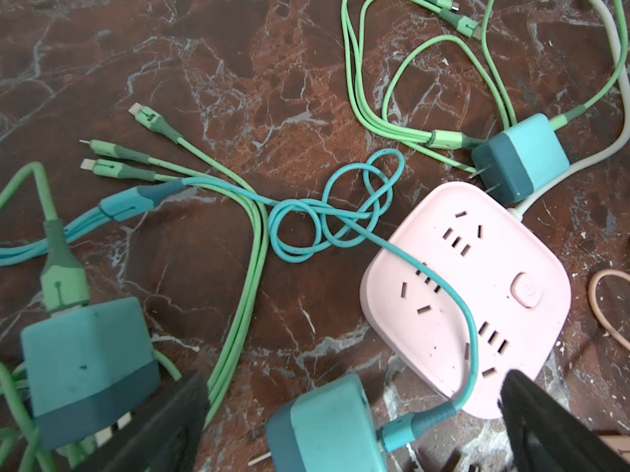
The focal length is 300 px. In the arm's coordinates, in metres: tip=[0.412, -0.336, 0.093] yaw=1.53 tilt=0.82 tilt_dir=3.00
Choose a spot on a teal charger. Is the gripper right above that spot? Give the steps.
Teal charger: at (91, 368)
Where the gripper would land: (337, 364)
Gap right in the image: about -0.100 m
Gap up in the image: about 0.004 m
Image right, in the arm's axes = (cos(yaw), sin(yaw)) = (cos(1.53), sin(1.53)) = (0.041, 0.999)
Image up, in the arm's axes = (-sin(yaw), cos(yaw)) = (-0.999, 0.041)
Move = gap right * image right + gap up * image up = -0.100 * (0.041, 0.999) + 0.004 * (-0.999, 0.041) = (-0.008, -0.100) m
Target = tip + move = (0.412, -0.336) + (-0.008, -0.100) = (0.404, -0.436) m
Distance to move = sqrt((-0.008)^2 + (-0.100)^2) = 0.100 m
Lined up (within 0.02 m)? 0.100 >= 0.02, so no
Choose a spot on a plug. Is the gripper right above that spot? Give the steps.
Plug: at (65, 288)
Where the gripper would land: (337, 364)
Gap right in the image: about -0.118 m
Gap up in the image: about 0.033 m
Image right, in the arm's axes = (cos(yaw), sin(yaw)) = (cos(1.53), sin(1.53)) = (0.041, 0.999)
Image up, in the arm's axes = (-sin(yaw), cos(yaw)) = (-0.999, 0.041)
Move = gap right * image right + gap up * image up = -0.118 * (0.041, 0.999) + 0.033 * (-0.999, 0.041) = (-0.038, -0.117) m
Target = tip + move = (0.412, -0.336) + (-0.038, -0.117) = (0.374, -0.453) m
Distance to move = sqrt((-0.038)^2 + (-0.117)^2) = 0.123 m
Lined up (within 0.02 m)? 0.123 >= 0.02, so no
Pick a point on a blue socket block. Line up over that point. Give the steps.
Blue socket block: at (520, 159)
Where the gripper would land: (337, 364)
Gap right in the image: about 0.110 m
Gap up in the image: about 0.111 m
Image right, in the arm's axes = (cos(yaw), sin(yaw)) = (cos(1.53), sin(1.53)) = (0.041, 0.999)
Image up, in the arm's axes = (-sin(yaw), cos(yaw)) = (-0.999, 0.041)
Move = gap right * image right + gap up * image up = 0.110 * (0.041, 0.999) + 0.111 * (-0.999, 0.041) = (-0.106, 0.114) m
Target = tip + move = (0.412, -0.336) + (-0.106, 0.114) = (0.306, -0.222) m
Distance to move = sqrt((-0.106)^2 + 0.114^2) = 0.156 m
Lined up before the move (within 0.02 m)? 0.156 >= 0.02, so no
